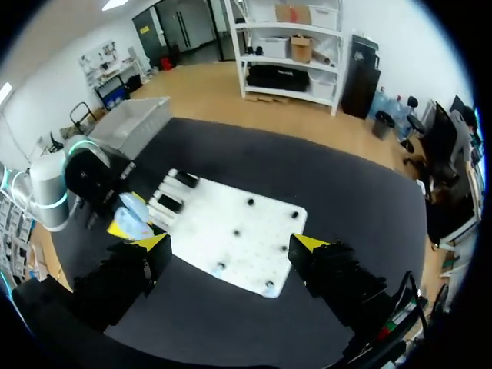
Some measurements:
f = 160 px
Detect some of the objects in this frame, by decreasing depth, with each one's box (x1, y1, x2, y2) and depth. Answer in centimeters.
- black bag: [247, 65, 309, 91], 161.1 cm
- white metal shelf: [245, 85, 334, 107], 155.0 cm
- white storage box: [308, 70, 337, 99], 134.3 cm
- white storage box: [254, 37, 289, 58], 119.3 cm
- white metal shelf: [241, 55, 339, 74], 116.2 cm
- white storage box: [89, 98, 171, 160], 53.7 cm
- white board: [149, 170, 307, 298], 25.3 cm
- light blue plastic object: [119, 192, 150, 223], 15.1 cm
- light blue plastic object: [115, 207, 154, 240], 14.8 cm

